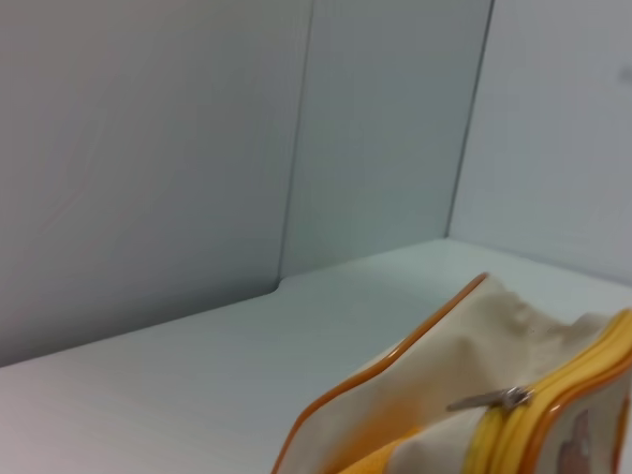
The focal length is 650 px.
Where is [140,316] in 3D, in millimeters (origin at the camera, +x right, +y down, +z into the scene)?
(-142, 64, 525)

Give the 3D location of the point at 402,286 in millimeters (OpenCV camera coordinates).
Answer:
(94, 54, 710)

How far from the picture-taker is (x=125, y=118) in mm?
471

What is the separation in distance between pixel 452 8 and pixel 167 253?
514 mm

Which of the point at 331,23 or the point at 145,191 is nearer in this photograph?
the point at 145,191

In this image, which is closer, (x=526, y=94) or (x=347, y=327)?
(x=347, y=327)

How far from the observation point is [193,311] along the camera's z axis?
57.3cm

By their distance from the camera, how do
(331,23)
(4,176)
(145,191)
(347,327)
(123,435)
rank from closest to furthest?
1. (123,435)
2. (4,176)
3. (145,191)
4. (347,327)
5. (331,23)

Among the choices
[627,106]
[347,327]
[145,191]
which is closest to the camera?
[145,191]

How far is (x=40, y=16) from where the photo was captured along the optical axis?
0.404m

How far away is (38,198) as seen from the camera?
43.1 cm

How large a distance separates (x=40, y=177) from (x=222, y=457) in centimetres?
21.9

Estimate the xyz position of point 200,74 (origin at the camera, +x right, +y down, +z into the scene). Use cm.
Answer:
(-9.2, -12.9, 51.9)

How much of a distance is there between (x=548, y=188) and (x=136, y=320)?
0.619 meters

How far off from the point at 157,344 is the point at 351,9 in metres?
0.391

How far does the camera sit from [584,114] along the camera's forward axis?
0.874 meters

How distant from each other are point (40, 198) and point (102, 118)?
0.071 meters

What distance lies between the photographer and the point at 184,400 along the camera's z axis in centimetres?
40.2

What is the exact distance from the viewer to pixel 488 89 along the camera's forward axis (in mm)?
940

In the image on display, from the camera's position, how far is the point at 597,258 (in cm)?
88.2

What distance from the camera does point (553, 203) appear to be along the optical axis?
35.75 inches

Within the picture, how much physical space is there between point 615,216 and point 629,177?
5.2 centimetres

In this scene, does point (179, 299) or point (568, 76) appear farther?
point (568, 76)
